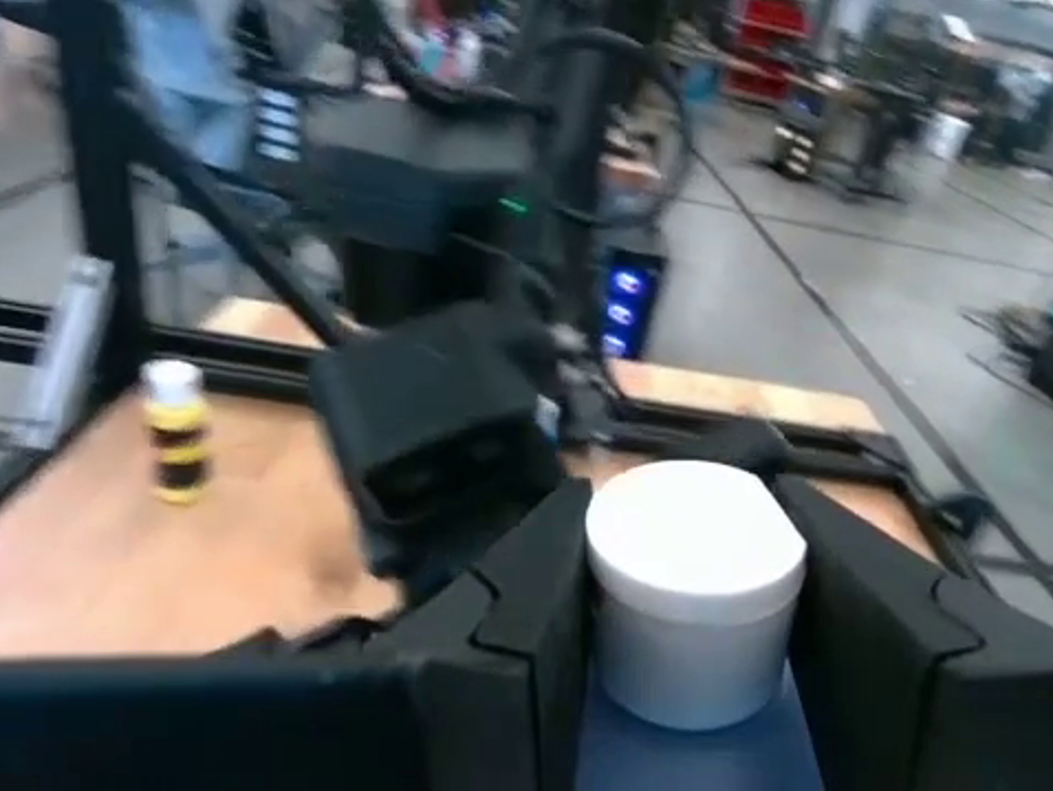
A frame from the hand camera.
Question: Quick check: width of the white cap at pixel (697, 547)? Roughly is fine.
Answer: 3 centimeters

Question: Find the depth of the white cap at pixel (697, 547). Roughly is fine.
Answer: 9 centimeters

